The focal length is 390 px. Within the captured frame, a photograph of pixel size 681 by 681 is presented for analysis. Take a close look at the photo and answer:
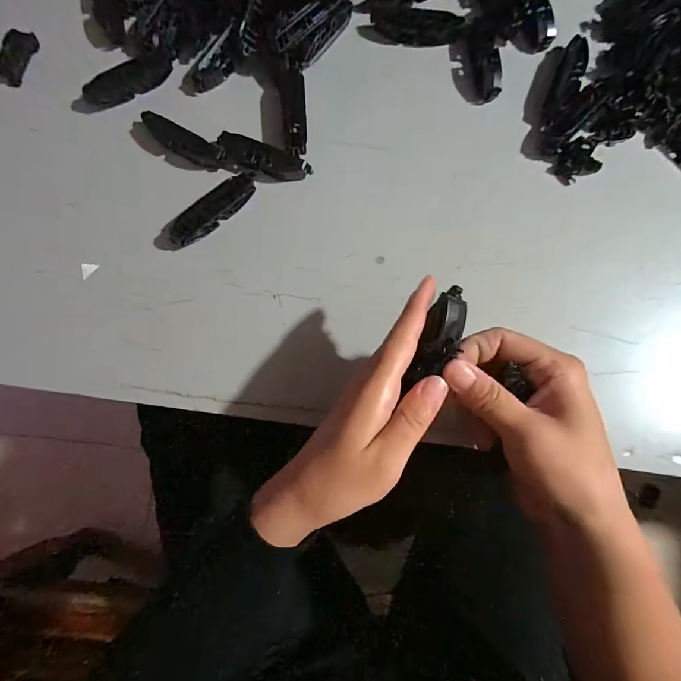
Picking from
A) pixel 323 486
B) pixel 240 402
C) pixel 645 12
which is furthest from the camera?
pixel 645 12

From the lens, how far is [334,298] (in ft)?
0.999

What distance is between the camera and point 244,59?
0.330m

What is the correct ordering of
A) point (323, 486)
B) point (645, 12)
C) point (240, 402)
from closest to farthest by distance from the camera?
point (323, 486), point (240, 402), point (645, 12)

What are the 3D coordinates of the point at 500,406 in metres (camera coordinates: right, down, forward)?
(0.082, 0.034, 0.199)

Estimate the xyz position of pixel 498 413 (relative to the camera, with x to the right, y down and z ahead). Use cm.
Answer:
(8.1, 3.7, 19.9)

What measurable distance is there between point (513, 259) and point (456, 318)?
122 millimetres

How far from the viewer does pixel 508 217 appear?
31.2 cm

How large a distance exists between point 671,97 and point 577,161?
8.7 centimetres

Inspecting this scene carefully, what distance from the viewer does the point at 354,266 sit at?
30.8cm

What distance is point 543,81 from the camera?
0.332 meters

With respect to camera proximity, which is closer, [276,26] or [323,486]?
[323,486]

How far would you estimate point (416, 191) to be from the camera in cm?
31.6

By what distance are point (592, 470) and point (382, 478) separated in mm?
102

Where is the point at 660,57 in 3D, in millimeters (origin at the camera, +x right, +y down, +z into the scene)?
(259, -229, 316)

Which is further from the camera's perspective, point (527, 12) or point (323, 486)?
point (527, 12)

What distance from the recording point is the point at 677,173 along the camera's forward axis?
321mm

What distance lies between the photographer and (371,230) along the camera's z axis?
312mm

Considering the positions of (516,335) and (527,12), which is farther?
(527,12)

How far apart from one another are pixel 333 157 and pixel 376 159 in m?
0.035

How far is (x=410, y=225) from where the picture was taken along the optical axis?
12.30 inches

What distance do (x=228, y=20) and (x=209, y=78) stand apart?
4.7 cm

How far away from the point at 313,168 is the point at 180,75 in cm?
15.1
